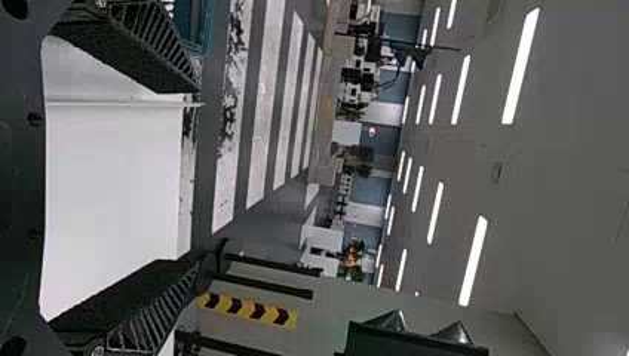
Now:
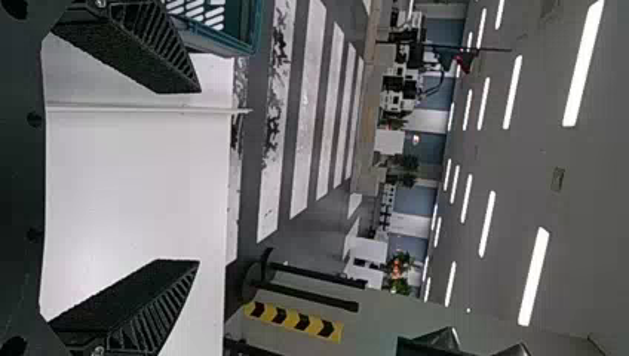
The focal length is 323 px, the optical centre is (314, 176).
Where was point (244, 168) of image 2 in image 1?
[198, 157]
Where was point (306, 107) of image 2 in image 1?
[264, 96]
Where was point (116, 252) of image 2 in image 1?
[57, 250]
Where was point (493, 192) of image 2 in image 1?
[441, 183]
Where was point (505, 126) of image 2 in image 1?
[453, 122]
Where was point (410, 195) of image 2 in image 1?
[365, 185]
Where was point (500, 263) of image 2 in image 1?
[446, 249]
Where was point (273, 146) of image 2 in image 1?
[229, 135]
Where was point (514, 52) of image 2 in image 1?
[462, 52]
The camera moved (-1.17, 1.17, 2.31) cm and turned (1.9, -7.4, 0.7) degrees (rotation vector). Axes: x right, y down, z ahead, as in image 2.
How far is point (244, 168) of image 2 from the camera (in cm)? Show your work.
In image 1: (198, 157)
Lens distortion: small
Corrected for the turn = (198, 157) rotated by (-1.9, 7.4, -0.7) degrees = (243, 169)
Shift in x = 243 - 244 = -1 px, too small to triangulate
Estimated depth ≈ 226.2 cm
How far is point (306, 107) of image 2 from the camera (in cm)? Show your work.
In image 1: (264, 96)
Lens distortion: small
Corrected for the turn = (264, 96) rotated by (-1.9, 7.4, -0.7) degrees = (305, 109)
Shift in y = 109 - 107 = 2 px, too small to triangulate
Estimated depth ≈ 333.2 cm
